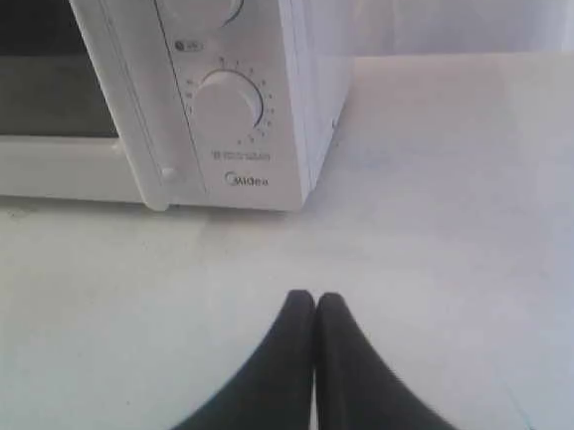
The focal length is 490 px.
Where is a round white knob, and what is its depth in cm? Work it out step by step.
Position in the image: (204, 4)
Endpoints: (166, 4), (242, 4)
Size in the image = 242 - 166 = 76 px
True size ≈ 4.4 cm
Distance from the camera = focal length * true size / size in the image = 490 * 4.4 / 76 = 28.4 cm
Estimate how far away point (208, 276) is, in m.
0.36
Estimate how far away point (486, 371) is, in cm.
27.0
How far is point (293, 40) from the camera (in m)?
0.33
